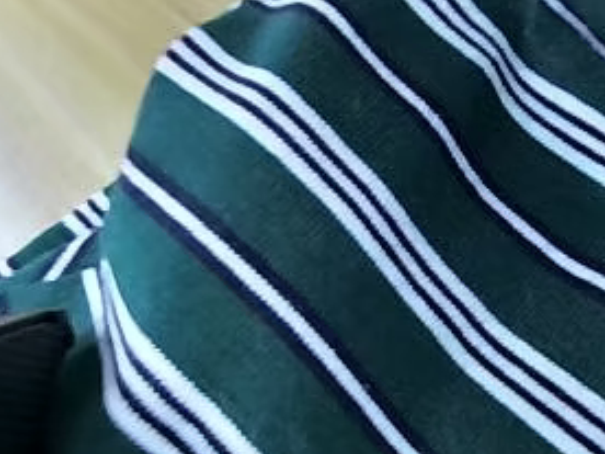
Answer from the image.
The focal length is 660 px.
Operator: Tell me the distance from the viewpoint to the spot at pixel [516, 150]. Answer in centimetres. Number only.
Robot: 9.6
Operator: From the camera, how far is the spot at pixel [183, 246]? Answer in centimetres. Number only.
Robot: 9.6
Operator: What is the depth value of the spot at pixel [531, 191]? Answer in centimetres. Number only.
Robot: 9.4
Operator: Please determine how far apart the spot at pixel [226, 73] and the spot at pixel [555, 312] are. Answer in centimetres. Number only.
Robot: 6.2
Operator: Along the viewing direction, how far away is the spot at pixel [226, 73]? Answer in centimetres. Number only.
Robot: 10.7
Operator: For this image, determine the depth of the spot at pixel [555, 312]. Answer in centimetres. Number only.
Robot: 8.8
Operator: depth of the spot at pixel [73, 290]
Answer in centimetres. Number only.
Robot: 10.6
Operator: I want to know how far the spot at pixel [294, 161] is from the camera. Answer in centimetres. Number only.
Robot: 9.6
